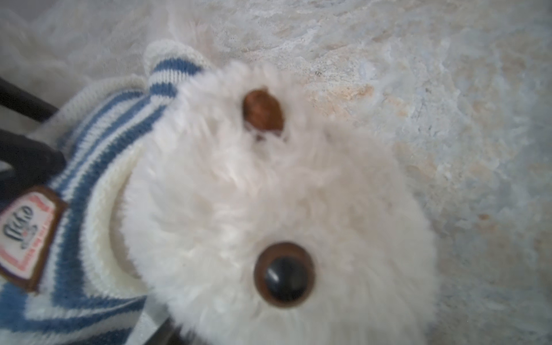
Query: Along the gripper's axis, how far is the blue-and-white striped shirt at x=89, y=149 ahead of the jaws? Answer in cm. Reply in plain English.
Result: Projected onto the approach axis, the distance from the fingertips to the blue-and-white striped shirt at x=89, y=149 comes to 2.3cm.
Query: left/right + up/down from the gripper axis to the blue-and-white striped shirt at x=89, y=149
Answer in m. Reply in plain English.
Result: The sideways and vertical offset from the gripper's axis to the blue-and-white striped shirt at x=89, y=149 is 0.077m left and 0.062m up.
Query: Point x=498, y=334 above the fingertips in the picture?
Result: No.
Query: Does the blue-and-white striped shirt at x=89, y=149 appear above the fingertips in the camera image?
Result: Yes.
